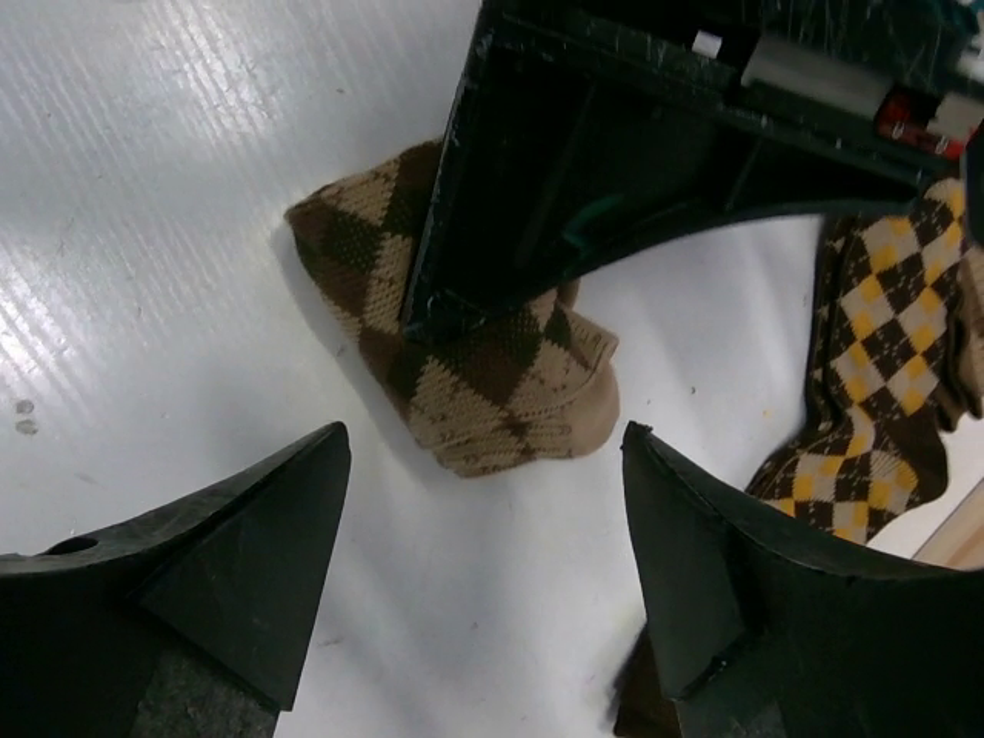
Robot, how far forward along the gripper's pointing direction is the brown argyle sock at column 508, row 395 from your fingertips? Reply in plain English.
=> The along-axis distance from the fingertips to the brown argyle sock at column 508, row 395 works out to 13 mm.
